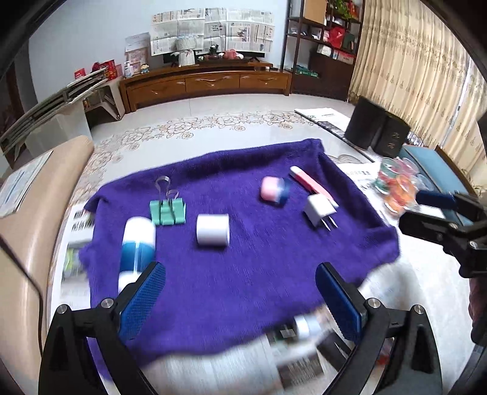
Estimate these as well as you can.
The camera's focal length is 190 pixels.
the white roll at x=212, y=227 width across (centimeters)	3.1
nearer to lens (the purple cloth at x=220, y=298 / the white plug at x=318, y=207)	purple cloth
